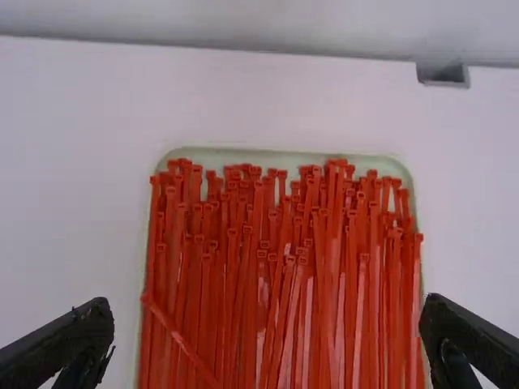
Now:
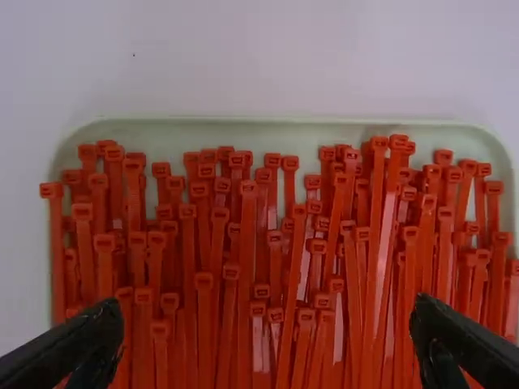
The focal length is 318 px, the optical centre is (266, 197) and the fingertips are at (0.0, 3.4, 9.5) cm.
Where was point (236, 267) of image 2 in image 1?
[250, 227]
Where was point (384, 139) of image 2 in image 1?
[335, 161]
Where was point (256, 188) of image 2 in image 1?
[263, 186]
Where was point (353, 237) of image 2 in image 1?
[317, 214]
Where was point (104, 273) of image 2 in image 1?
[179, 224]
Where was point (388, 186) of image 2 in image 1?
[337, 188]
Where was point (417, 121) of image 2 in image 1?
[357, 153]
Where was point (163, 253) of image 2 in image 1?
[210, 216]
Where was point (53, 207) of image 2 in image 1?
[155, 188]
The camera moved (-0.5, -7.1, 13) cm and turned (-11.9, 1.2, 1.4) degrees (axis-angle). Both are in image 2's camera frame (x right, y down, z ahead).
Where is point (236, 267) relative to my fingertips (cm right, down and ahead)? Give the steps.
Same point in image 1: (250, 227)
Lens distortion: small
Corrected for the turn = (250, 227) rotated by (11.9, -1.2, -1.4) degrees = (243, 161)
Shift in y = 161 - 267 = -106 px
Pixels from centre = 161 - 197 = -36 px
Depth = (focal length * move down - pixels from centre * move ahead) / shift = (318 * (-7.1) - (-36) * 13) / (-106) = (-2257.8 - (-468)) / (-106) = -1789.8 / (-106) = 16.9 cm
Right of the camera = (x - centre x) * depth / focal length = (236 - 266) * 16.9 / 318 = -1.6 cm
Down from the camera = (y - centre y) * depth / focal length = (267 - 197) * 16.9 / 318 = 3.7 cm
From the fingertips = (right, down, depth) - fingertips = (-1.6, 3.7, 16.9) - (0.0, 3.4, 9.5) = (-1.6, 0.3, 7.4) cm
Would the fingertips close on that exact spot? no
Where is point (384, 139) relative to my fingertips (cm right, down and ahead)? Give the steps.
Same point in image 1: (335, 161)
Lens distortion: small
Corrected for the turn = (335, 161) rotated by (11.9, -1.2, -1.4) degrees = (329, 90)
Shift in x = 329 - 384 = -55 px
Pixels from centre = 329 - 266 = 63 px
Depth = (focal length * move right - pixels from centre * move ahead) / shift = (318 * (-0.5) - 63 * 13) / (-55) = (-159 - 819) / (-55) = -978 / (-55) = 17.8 cm
Right of the camera = (x - centre x) * depth / focal length = (384 - 266) * 17.8 / 318 = 6.6 cm
Down from the camera = (y - centre y) * depth / focal length = (139 - 197) * 17.8 / 318 = -3.2 cm
From the fingertips = (right, down, depth) - fingertips = (6.6, -3.2, 17.8) - (0.0, 3.4, 9.5) = (6.6, -6.6, 8.3) cm
Would the fingertips close on that exact spot? no
